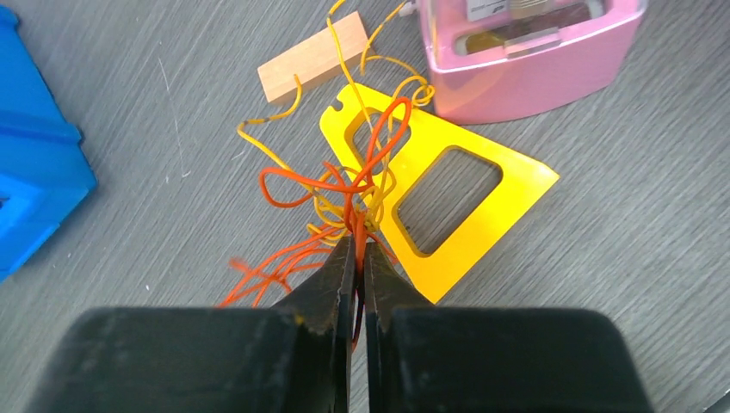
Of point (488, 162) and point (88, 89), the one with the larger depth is point (88, 89).
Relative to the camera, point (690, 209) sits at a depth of 0.181 metres.
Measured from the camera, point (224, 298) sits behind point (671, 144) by 0.084 metres.
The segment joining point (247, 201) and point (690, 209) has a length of 0.256 metres.
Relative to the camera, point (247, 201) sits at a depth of 0.261 metres.
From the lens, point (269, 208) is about 0.255 metres away.
